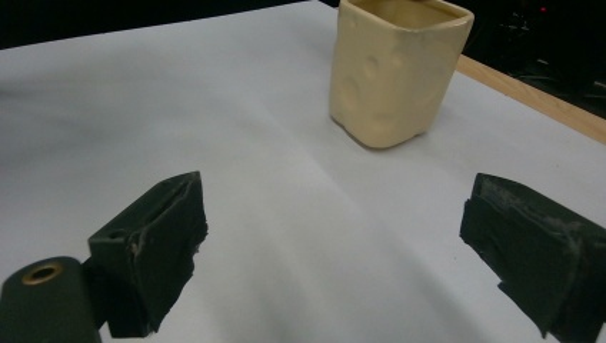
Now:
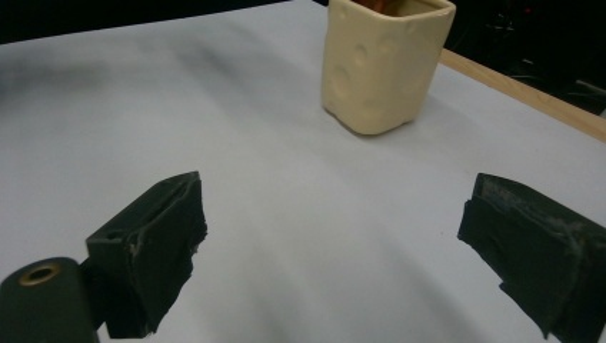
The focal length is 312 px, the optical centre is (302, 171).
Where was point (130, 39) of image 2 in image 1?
[135, 42]
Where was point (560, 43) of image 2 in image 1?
[578, 43]
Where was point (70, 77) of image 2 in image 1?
[73, 83]
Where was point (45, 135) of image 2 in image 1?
[44, 145]
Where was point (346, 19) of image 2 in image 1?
[356, 28]
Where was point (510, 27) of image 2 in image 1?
[525, 27]
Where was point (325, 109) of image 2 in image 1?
[332, 119]
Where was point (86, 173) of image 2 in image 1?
[84, 187]
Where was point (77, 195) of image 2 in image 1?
[75, 211]
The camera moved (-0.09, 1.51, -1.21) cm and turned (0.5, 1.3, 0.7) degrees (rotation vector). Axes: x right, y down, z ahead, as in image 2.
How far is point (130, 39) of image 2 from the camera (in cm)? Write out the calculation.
In image 1: (135, 42)
Lens distortion: small
With the camera's turn undone = (135, 42) rotated by (-0.5, -1.3, -0.7) degrees = (125, 46)
Shift in y = 46 − 39 = 7 px, too small to triangulate
Estimated depth ≈ 44.1 cm
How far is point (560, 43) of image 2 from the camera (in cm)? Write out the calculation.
In image 1: (578, 43)
Lens distortion: small
With the camera's turn undone = (578, 43) rotated by (-0.5, -1.3, -0.7) degrees = (563, 45)
Shift in x = 563 − 560 = 3 px, too small to triangulate
Estimated depth ≈ 140.0 cm
